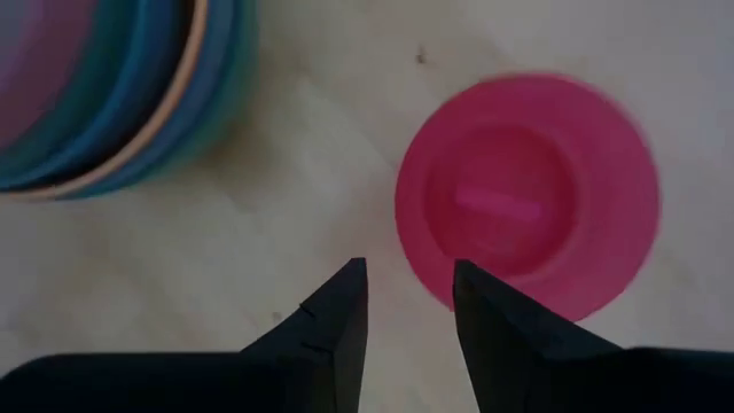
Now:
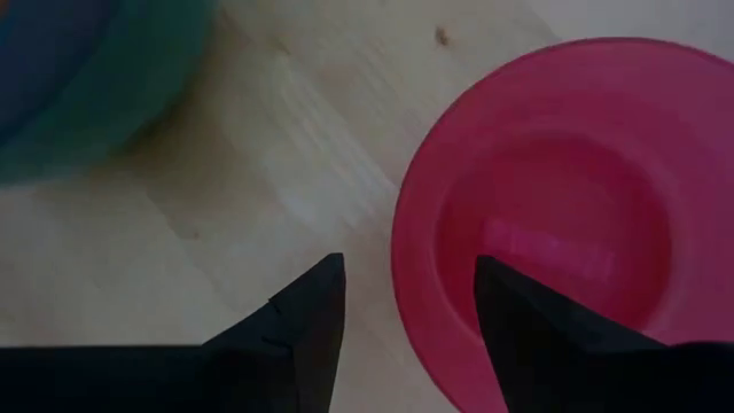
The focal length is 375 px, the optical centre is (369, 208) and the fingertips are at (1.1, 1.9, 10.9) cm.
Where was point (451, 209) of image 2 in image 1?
[432, 182]
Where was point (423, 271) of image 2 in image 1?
[416, 223]
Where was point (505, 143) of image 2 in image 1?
[467, 137]
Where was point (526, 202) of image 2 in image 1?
[484, 174]
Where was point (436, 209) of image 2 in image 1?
[422, 182]
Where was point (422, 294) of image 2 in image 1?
[417, 238]
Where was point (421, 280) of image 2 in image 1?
[415, 229]
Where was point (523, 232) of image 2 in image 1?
[481, 192]
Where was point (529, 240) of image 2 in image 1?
[487, 199]
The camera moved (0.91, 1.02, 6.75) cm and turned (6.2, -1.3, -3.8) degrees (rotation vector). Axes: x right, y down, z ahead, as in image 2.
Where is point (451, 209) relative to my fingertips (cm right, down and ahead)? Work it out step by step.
Match in image 1: (432, 182)
Lens distortion: small
Corrected for the turn = (432, 182) rotated by (-6.2, 1.3, 3.8) degrees = (441, 227)
Parallax in y = 227 − 209 = 18 px
Pixels from centre = 227 − 208 = 19 px
Depth = (focal length × move down − pixels from centre × move ahead) ÷ parallax = (375 × 1.02 − 19 × 6.75) ÷ 18 = (382.5 − 128.25) ÷ 18 = 254.25 ÷ 18 = 14.1 cm
Right of the camera = (x − centre x) × depth ÷ focal length = (451 − 369) × 14.1 ÷ 375 = 3.1 cm
Down from the camera = (y − centre y) × depth ÷ focal length = (209 − 208) × 14.1 ÷ 375 = 0.0 cm
Offset = (right, down, depth) − fingertips = (3.1, 0.0, 14.1) − (1.1, 1.9, 10.9) = (2.0, -1.9, 3.2) cm
If I closed now, would that point be between the fingertips? no
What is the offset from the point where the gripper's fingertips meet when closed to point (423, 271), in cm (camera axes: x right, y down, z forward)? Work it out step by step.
Match in image 1: (416, 223)
Lens distortion: small
Corrected for the turn = (416, 223) rotated by (-6.2, 1.3, 3.8) degrees = (423, 267)
Parallax in y = 267 − 271 = -4 px, too small to triangulate
Depth ≈ 13.3 cm
Right of the camera = (x − centre x) × depth ÷ focal length = (423 − 369) × 13.3 ÷ 375 = 1.9 cm
Down from the camera = (y − centre y) × depth ÷ focal length = (271 − 208) × 13.3 ÷ 375 = 2.2 cm
Offset = (right, down, depth) − fingertips = (1.9, 2.2, 13.3) − (1.1, 1.9, 10.9) = (0.8, 0.3, 2.4) cm
If I closed now, would that point be between the fingertips? no
